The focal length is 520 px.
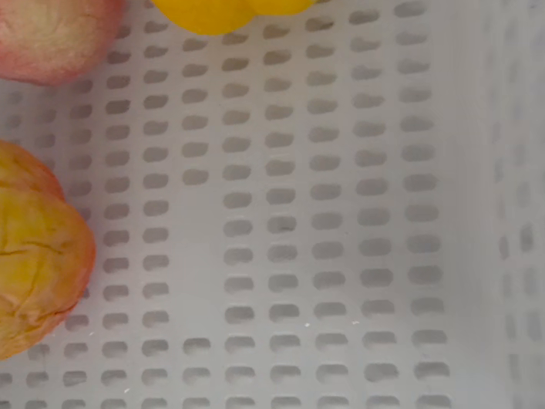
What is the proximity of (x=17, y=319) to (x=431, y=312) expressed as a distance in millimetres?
131

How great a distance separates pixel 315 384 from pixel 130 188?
0.10 m

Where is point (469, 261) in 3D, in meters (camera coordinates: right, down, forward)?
(0.063, 0.017, 0.161)

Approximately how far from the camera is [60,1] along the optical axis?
17.7 cm

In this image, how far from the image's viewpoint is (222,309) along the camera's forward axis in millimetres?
181

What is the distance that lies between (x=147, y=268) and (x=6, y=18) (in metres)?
0.08

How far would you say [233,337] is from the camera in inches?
7.01

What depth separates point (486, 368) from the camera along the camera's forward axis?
153 millimetres

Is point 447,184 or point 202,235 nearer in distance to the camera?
point 447,184

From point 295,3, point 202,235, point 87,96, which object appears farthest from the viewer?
point 87,96

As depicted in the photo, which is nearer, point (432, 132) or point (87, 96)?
point (432, 132)

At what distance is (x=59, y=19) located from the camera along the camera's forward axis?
0.18 m

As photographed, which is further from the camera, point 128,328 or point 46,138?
point 46,138

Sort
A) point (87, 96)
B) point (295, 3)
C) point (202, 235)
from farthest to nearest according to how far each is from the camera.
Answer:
point (87, 96) > point (202, 235) > point (295, 3)

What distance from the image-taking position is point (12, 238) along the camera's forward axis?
0.16 metres

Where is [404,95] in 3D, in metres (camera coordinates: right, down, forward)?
(0.046, -0.034, 0.179)

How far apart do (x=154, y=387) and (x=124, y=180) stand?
0.238 ft

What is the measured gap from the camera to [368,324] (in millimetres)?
167

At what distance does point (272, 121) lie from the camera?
0.19 m

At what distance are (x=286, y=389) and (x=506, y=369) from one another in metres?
0.07

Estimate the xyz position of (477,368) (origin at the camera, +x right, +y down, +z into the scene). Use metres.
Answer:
(0.065, 0.048, 0.154)

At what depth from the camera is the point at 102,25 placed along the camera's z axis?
0.19m

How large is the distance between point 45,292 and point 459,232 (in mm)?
135
